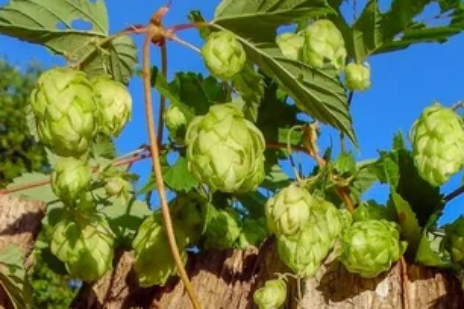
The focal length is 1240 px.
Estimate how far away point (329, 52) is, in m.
0.490
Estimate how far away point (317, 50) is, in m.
0.492
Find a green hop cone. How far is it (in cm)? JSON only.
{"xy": [158, 240], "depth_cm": 49.4}
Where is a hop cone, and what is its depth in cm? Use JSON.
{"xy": [225, 150], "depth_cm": 42.7}
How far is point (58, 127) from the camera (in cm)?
42.4
